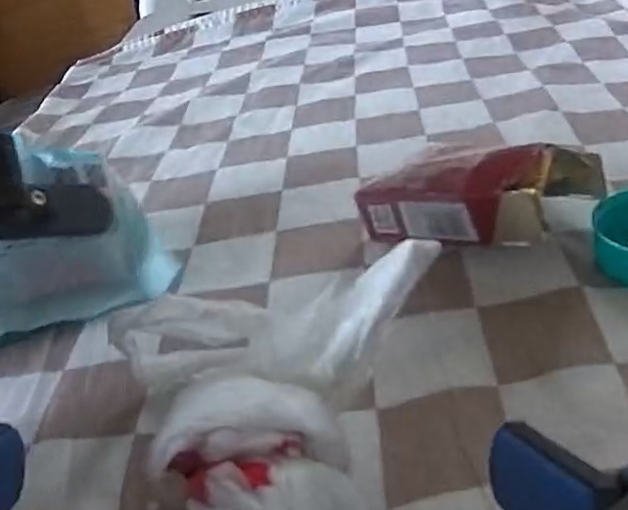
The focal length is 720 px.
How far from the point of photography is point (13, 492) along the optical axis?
117 millimetres

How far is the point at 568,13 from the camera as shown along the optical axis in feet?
1.794

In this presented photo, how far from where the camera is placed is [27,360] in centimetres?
27.4

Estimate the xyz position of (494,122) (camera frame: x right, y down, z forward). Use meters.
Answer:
(0.101, -0.073, 0.391)

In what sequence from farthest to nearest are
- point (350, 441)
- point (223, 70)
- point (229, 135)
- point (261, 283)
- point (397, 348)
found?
1. point (223, 70)
2. point (229, 135)
3. point (261, 283)
4. point (397, 348)
5. point (350, 441)

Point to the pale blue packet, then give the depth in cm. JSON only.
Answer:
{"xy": [54, 272], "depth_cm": 28.7}

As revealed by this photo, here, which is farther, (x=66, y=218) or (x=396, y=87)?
(x=396, y=87)

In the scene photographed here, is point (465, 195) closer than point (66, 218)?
No

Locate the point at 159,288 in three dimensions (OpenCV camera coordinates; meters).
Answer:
(-0.064, 0.014, 0.296)

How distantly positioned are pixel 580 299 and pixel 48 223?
0.182 meters

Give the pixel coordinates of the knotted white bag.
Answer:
(258,491)

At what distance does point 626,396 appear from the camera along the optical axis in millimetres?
202

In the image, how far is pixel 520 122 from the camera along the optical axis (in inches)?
15.01

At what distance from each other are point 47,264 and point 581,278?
0.211 meters

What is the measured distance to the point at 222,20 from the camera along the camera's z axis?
2.190ft

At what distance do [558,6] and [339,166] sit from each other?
1.058ft

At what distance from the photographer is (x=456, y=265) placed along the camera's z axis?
0.912ft

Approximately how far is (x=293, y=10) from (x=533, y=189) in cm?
47.3

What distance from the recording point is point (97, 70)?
0.641m
